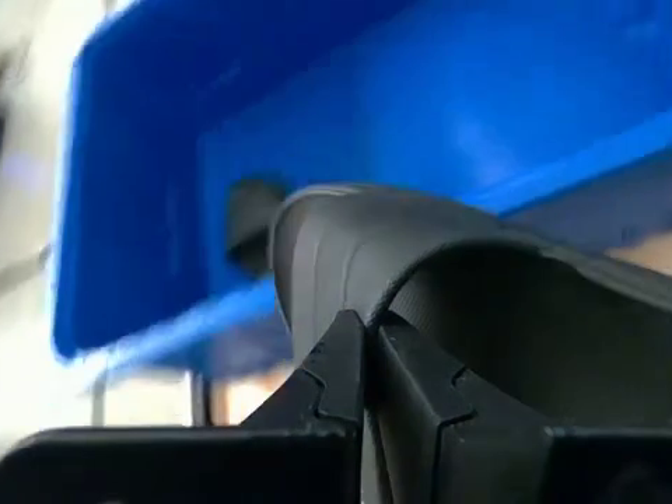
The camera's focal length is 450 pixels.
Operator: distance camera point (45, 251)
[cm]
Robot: About 243.4 cm from the camera.
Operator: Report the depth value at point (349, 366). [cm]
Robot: I'd say 7.5 cm.
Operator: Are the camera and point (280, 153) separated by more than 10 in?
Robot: Yep.
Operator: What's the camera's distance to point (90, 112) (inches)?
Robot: Approximately 20.1 in.
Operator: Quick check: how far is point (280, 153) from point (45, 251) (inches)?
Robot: My estimate is 94.9 in.
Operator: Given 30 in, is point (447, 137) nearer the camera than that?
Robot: Yep.
